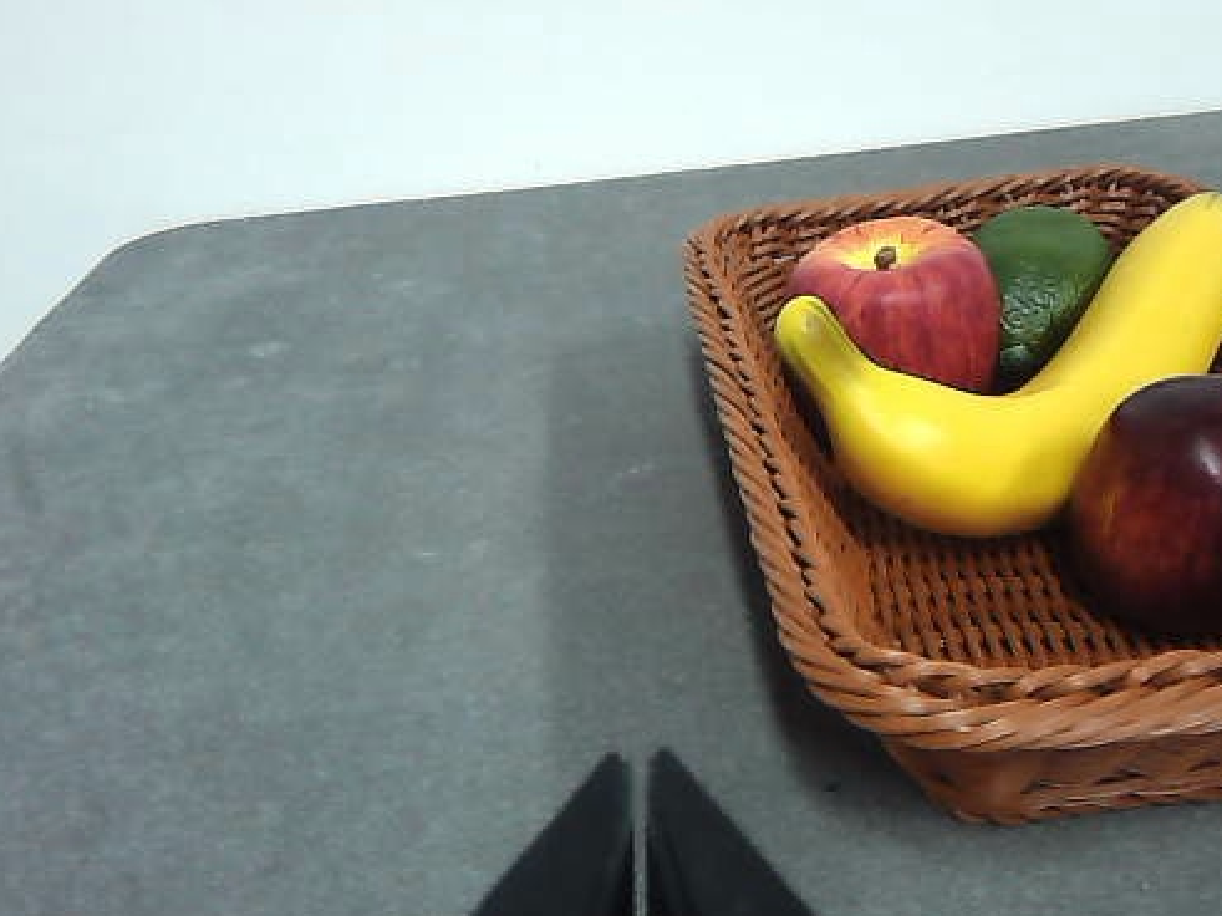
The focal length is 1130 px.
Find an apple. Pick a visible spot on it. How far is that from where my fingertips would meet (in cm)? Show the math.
Where the fingertips would meet: at (650, 786), depth ≈ 12.3 cm
Apple: at (907, 287), depth ≈ 33.7 cm
Ahead = object depth - fingertip depth = 33.7 - 12.3 = 21.4 cm
Right of the fingertips ≈ 7.8 cm
Down from the fingertips ≈ -9.7 cm
Distance = sqrt(ahead^2 + right^2 + down^2) = sqrt(21.4^2 + 7.8^2 + (-9.7)^2) = 24.8 cm
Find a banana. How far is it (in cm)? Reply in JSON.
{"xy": [966, 464], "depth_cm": 29.8}
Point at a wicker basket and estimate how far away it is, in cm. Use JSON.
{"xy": [1024, 705], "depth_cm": 20.5}
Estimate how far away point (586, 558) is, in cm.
36.1
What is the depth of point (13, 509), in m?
0.42
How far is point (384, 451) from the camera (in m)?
0.43
